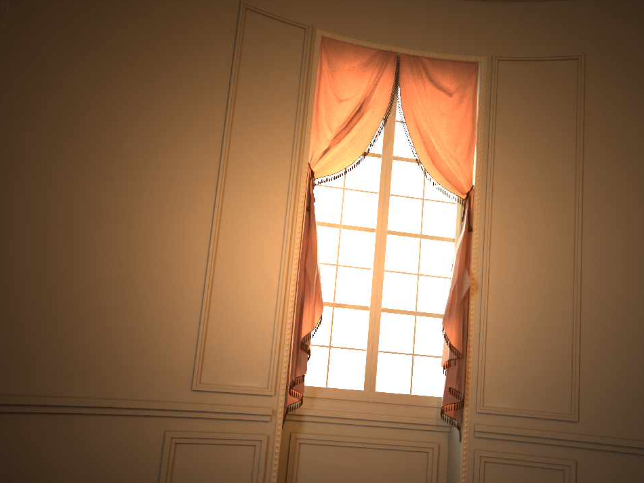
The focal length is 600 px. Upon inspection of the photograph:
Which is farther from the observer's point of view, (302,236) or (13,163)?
(302,236)

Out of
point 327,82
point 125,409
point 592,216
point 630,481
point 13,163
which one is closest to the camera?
point 13,163

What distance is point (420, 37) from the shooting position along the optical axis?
4.93 m

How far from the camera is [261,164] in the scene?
4.39m

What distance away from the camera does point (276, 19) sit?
4.63 m

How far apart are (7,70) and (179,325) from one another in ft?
5.80

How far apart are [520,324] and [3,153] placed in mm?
3524

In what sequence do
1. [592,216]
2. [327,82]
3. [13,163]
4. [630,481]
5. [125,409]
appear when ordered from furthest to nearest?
[327,82] > [592,216] > [630,481] > [125,409] > [13,163]

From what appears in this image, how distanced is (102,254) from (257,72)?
69.5 inches

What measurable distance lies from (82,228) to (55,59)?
3.28 feet

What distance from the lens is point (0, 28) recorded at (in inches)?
134

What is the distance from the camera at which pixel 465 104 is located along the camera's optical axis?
484cm

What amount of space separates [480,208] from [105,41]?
112 inches

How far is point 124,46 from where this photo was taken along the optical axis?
3.96 metres

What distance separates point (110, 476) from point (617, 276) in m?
3.65

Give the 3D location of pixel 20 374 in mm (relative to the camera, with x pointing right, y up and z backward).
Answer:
(-1654, -734, -3318)

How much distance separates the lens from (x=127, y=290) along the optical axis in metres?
3.78

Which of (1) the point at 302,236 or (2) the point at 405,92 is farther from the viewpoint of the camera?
(2) the point at 405,92

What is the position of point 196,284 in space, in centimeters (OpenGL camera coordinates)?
(-84, -29, -404)

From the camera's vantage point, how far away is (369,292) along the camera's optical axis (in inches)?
183

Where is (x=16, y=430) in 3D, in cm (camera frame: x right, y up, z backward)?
(-166, -103, -327)

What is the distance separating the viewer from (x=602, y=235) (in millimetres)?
4357

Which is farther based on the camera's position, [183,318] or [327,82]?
[327,82]
